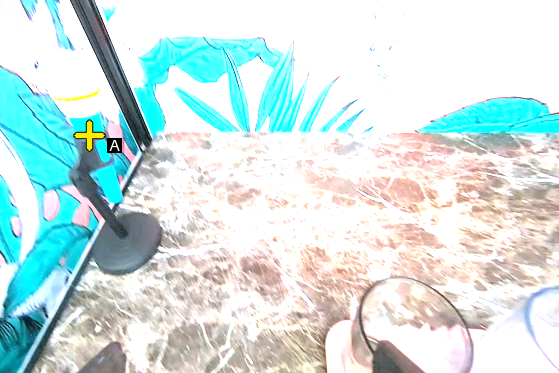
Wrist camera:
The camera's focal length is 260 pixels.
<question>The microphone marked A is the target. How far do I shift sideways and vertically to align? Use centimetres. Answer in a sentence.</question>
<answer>For a straight-on approach to the microphone marked A, shift the end effector 19.3 centimetres to the left and 1.2 centimetres up.</answer>
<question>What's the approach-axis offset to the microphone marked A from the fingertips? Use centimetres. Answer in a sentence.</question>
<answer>Along where the gripper points, the separation between its tips and the microphone marked A is 27.4 centimetres.</answer>
